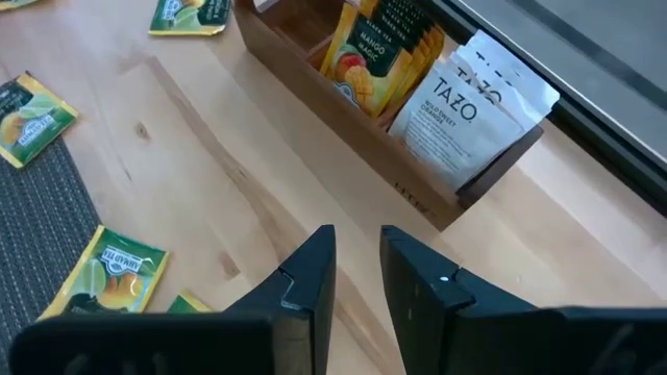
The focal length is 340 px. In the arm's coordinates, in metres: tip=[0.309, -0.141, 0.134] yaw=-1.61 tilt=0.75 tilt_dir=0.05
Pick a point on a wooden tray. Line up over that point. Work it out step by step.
Wooden tray: pixel (297, 51)
Spot straight below the gripper: (363, 288)
Error right in the picture ≈ -0.043 m
Error up in the picture ≈ 0.163 m
Picture right, in the arm's axes = (cos(yaw), sin(yaw)) = (cos(-1.61), sin(-1.61)) = (-0.039, -0.999)
Picture up, in the arm's axes = (-sin(yaw), cos(yaw)) = (0.999, -0.039)
Move = error right × picture right + error up × picture up = -0.043 × (-0.039, -0.999) + 0.163 × (0.999, -0.039) = (0.165, 0.037) m
Target = tip + move = (0.309, -0.141) + (0.165, 0.037) = (0.474, -0.104) m
Length of the move = √(0.165² + 0.037²) = 0.169 m
Lined up to begin with (within 0.02 m)? 0.169 ≥ 0.02, so no
